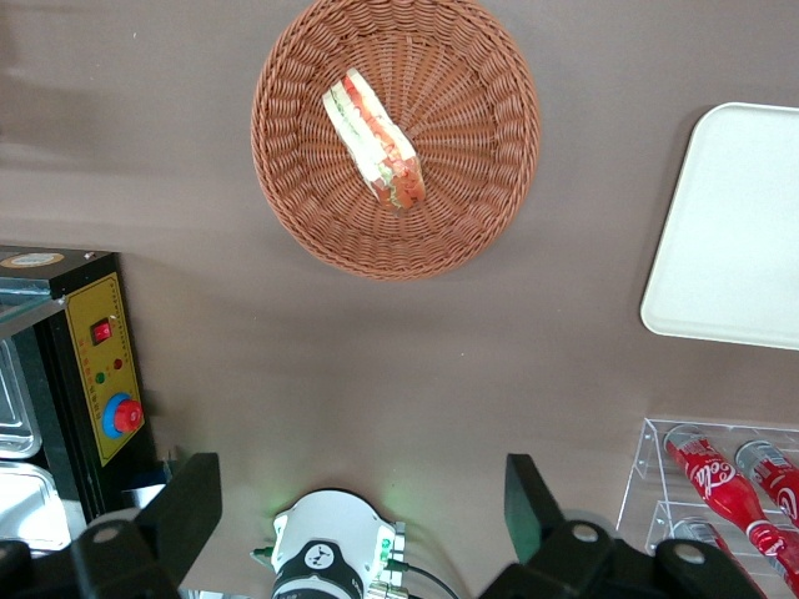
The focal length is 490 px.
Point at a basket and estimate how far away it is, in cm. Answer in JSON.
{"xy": [445, 68], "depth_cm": 50.2}
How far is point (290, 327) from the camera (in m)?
0.636
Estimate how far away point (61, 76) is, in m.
0.542
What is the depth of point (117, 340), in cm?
62.1
